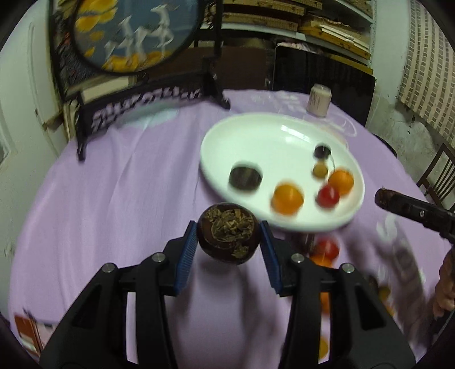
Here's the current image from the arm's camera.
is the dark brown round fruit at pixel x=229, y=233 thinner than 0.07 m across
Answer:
Yep.
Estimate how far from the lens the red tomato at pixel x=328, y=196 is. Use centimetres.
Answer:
About 18.7 cm.
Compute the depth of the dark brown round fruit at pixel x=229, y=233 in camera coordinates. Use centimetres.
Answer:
Maybe 10.3 cm.
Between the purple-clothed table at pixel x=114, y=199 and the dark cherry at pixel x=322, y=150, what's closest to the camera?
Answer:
The purple-clothed table, it seems.
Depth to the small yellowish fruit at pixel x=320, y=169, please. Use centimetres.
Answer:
23.4 cm or so.
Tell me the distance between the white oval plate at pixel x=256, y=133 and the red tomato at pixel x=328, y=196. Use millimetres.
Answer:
Straight line: 180 mm.
